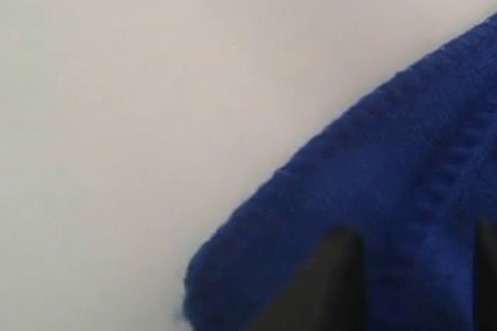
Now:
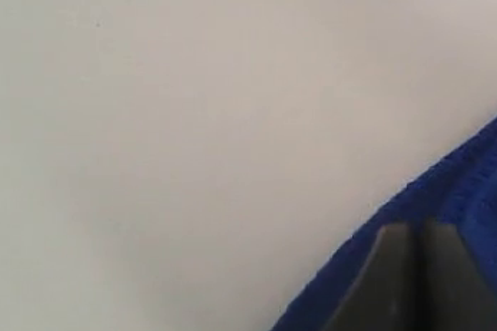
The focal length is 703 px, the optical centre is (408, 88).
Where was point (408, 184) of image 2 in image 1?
[397, 74]
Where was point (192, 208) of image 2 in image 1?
[110, 85]
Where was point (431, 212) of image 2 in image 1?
[426, 110]
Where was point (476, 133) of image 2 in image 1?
[484, 20]
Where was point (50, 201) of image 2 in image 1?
out of view
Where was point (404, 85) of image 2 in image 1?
out of view
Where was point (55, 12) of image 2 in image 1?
out of view
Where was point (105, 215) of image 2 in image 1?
out of view
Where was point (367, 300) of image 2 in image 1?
on the gripper
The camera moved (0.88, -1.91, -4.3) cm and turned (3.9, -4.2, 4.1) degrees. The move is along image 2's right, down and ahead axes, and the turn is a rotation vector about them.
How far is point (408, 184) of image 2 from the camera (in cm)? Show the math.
Match in image 1: (397, 74)
Lens distortion: small
With the camera's turn undone = (397, 74) rotated by (-3.9, 4.2, -4.1) degrees = (449, 121)
Shift in y = 121 - 184 = -63 px
Pixels from centre = 121 - 88 = 33 px
Depth = (focal length * move down - pixels from centre * move ahead) / shift = (703 * (-1.91) - 33 * (-4.3)) / (-63) = (-1342.73 - (-141.9)) / (-63) = -1200.83 / (-63) = 19.1 cm
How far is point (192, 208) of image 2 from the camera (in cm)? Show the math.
Match in image 1: (110, 85)
Lens distortion: small
With the camera's turn undone = (110, 85) rotated by (-3.9, 4.2, -4.1) degrees = (170, 151)
Shift in y = 151 - 208 = -57 px
Pixels from centre = 151 - 88 = 63 px
Depth = (focal length * move down - pixels from centre * move ahead) / shift = (703 * (-1.91) - 63 * (-4.3)) / (-57) = (-1342.73 - (-270.9)) / (-57) = -1071.83 / (-57) = 18.8 cm
